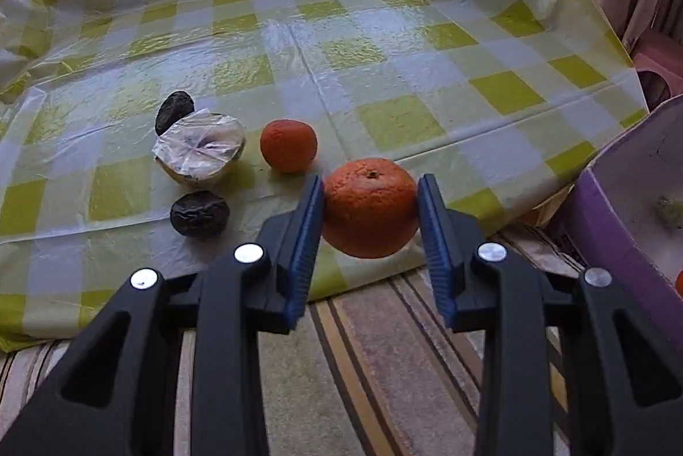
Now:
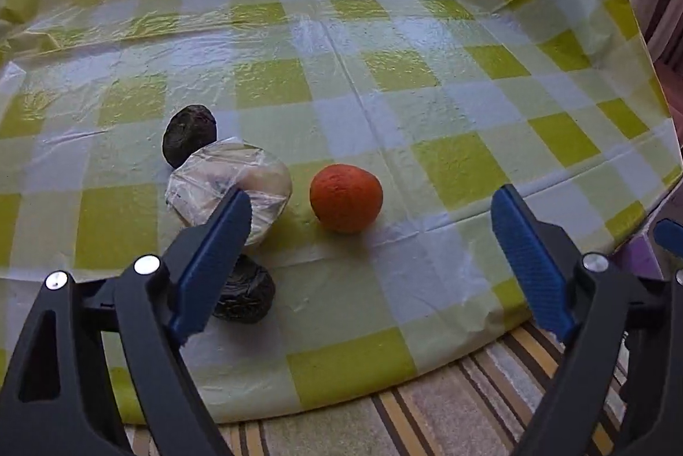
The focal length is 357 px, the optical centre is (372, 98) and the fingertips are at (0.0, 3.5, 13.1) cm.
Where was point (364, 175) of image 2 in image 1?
[301, 126]
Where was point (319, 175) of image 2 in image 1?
[265, 129]
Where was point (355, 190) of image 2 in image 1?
[291, 133]
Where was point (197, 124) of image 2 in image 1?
[178, 103]
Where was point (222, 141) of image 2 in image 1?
[196, 113]
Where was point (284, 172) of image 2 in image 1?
[239, 129]
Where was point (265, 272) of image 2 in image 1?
[221, 200]
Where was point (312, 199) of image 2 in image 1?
[262, 148]
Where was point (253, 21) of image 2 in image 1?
[230, 31]
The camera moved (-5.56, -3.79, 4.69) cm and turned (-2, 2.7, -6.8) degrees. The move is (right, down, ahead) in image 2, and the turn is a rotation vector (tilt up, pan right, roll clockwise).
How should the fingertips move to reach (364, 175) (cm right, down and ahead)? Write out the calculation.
Same point in image 1: (301, 126)
Lens distortion: small
With the camera's turn undone = (301, 126) rotated by (2, -2.7, 6.8) degrees = (281, 104)
Parallax in x = 281 - 364 = -83 px
Pixels from centre = 281 - 372 = -91 px
Depth = (focal length · move right - pixels from centre · move ahead) / parallax = (357 · (-5.56) - (-91) · 4.69) / (-83) = (-1984.92 - (-426.79)) / (-83) = -1558.13 / (-83) = 18.8 cm
Right of the camera = (x - centre x) · depth / focal length = (364 - 372) · 18.8 / 357 = -0.4 cm
Down from the camera = (y - centre y) · depth / focal length = (175 - 98) · 18.8 / 357 = 4.1 cm
Offset = (right, down, depth) - fingertips = (-0.4, 4.1, 18.8) - (0.0, 3.5, 13.1) = (-0.4, 0.6, 5.7) cm
Is that point where the fingertips would close? no
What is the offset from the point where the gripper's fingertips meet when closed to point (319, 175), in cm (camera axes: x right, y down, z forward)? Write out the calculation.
Same point in image 1: (265, 129)
Lens distortion: small
With the camera's turn undone = (265, 129) rotated by (2, -2.7, 6.8) degrees = (244, 103)
Parallax in x = 244 - 319 = -75 px
Pixels from centre = 244 - 372 = -128 px
Depth = (focal length · move right - pixels from centre · move ahead) / parallax = (357 · (-5.56) - (-128) · 4.69) / (-75) = (-1984.92 - (-600.32)) / (-75) = -1384.6 / (-75) = 18.5 cm
Right of the camera = (x - centre x) · depth / focal length = (319 - 372) · 18.5 / 357 = -2.7 cm
Down from the camera = (y - centre y) · depth / focal length = (175 - 98) · 18.5 / 357 = 4.0 cm
Offset = (right, down, depth) - fingertips = (-2.7, 4.0, 18.5) - (0.0, 3.5, 13.1) = (-2.7, 0.5, 5.4) cm
Is that point where the fingertips would close? no
